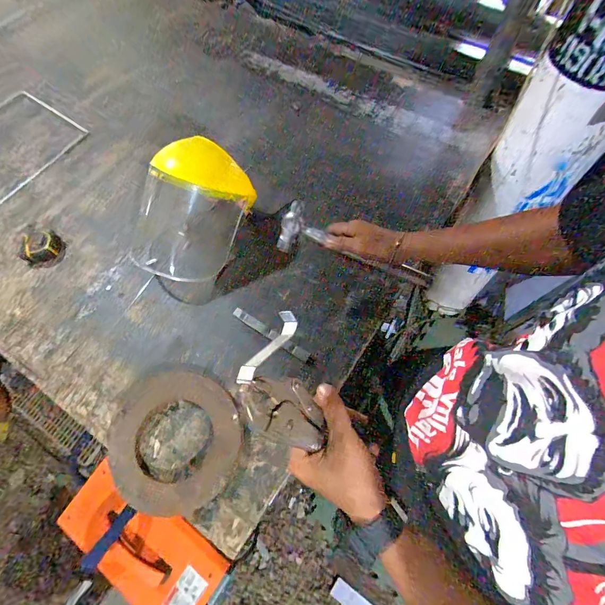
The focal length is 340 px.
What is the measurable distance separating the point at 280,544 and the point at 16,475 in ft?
3.607

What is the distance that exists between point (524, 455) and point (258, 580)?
1.316 m

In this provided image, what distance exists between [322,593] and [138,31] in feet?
7.673

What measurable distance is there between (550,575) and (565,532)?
3.6 cm

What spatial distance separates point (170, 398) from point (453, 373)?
52.1cm

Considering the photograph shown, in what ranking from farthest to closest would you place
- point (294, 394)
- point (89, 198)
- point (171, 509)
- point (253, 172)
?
point (253, 172), point (89, 198), point (171, 509), point (294, 394)

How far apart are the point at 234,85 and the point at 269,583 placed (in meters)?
1.660

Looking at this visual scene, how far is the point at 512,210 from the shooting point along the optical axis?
3.001 feet

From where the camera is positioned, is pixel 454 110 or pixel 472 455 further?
pixel 454 110

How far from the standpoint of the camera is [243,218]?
76.3 cm

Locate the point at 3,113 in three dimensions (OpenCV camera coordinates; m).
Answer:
(-0.874, -0.553, 0.983)

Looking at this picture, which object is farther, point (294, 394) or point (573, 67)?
point (573, 67)

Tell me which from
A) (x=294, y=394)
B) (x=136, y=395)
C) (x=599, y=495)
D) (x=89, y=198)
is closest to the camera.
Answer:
(x=599, y=495)

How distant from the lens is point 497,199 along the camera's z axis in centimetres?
90.3

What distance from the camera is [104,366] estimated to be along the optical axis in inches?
27.37

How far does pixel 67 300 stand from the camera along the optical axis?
75.9 cm

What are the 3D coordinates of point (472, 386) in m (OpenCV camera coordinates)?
(0.199, 0.098, 0.394)

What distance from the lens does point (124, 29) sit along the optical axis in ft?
4.789

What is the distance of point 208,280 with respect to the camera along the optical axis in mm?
752

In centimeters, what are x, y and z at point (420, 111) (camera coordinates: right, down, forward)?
(33.8, -54.8, 96.7)

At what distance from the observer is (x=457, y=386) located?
0.421m

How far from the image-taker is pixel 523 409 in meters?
0.305

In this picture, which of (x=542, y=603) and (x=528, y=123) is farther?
(x=528, y=123)
